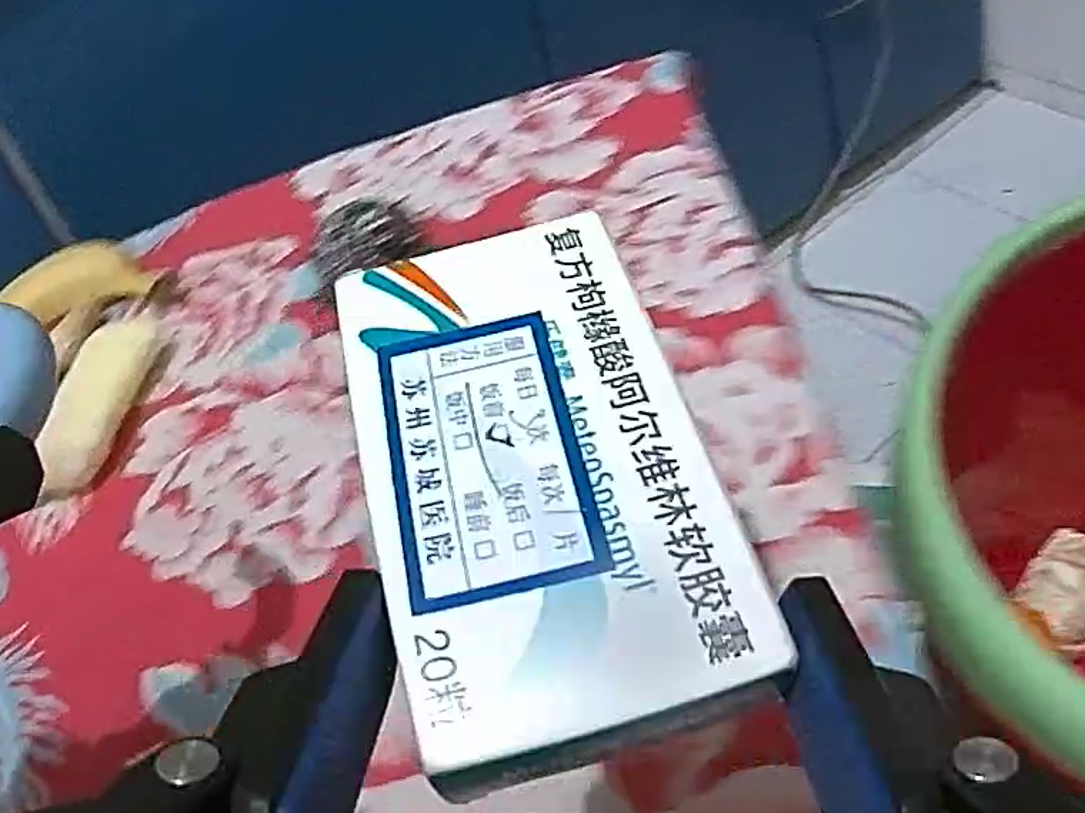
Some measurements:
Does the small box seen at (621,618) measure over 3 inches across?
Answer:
no
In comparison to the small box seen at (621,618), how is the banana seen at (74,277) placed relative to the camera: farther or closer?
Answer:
farther
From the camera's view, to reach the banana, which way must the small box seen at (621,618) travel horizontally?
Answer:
left
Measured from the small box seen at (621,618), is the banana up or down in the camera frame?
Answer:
up
